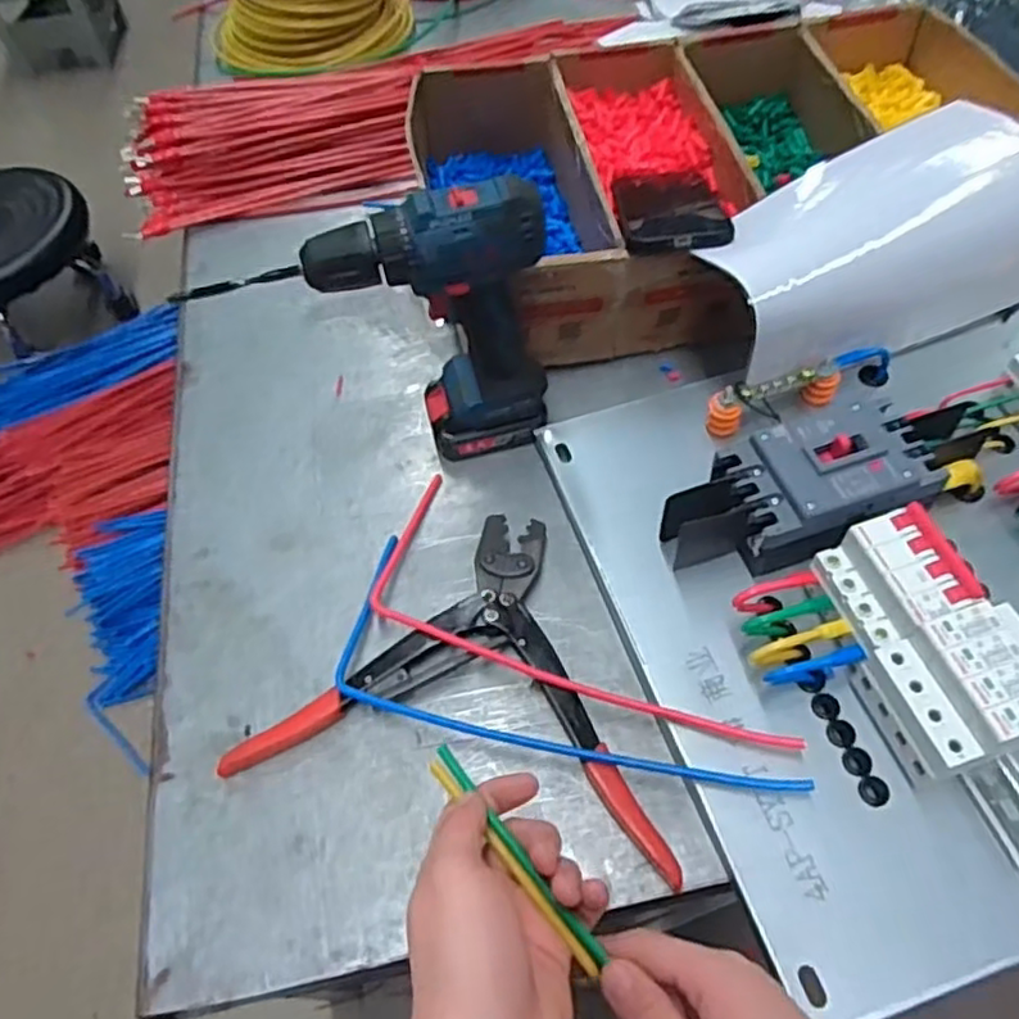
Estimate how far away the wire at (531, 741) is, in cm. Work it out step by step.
Opposite edges: (382, 548), (809, 793)
Real size across the line of sight ≈ 31.3 cm
Apparent size = √((809 − 382)² + (793 − 548)²) = 492 px
Focal length ≈ 790 px
Distance = focal length × real size / apparent size = 790 × 31.3 / 492 = 50.3 cm
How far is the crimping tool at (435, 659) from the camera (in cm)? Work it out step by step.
Opposite edges: (216, 765), (682, 882)
Real size across the line of sight ≈ 32.5 cm
Apparent size = √((682 − 216)² + (882 − 765)²) = 480 px
Distance = focal length × real size / apparent size = 790 × 32.5 / 480 = 53.5 cm
